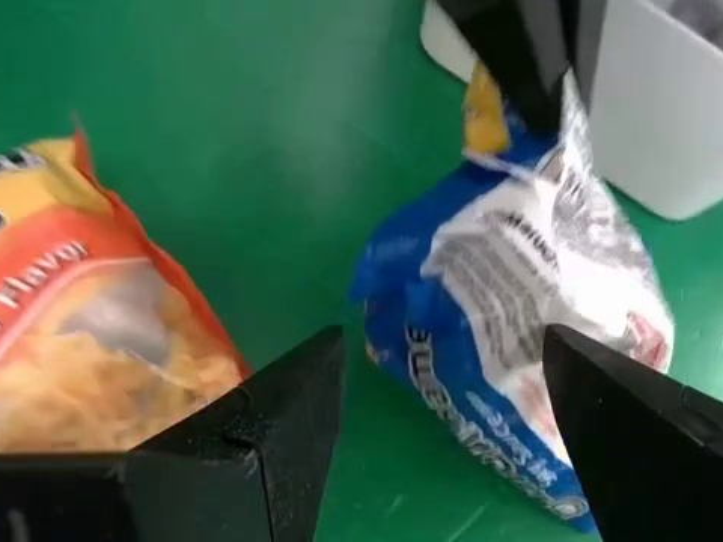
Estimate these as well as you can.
Operator: Please tell me if, in the camera image, the end effector must shift up or down to be aimed at the blue-and-white noodle packet at pixel column 533, row 286. Reply in plain English.
Robot: The answer is up.
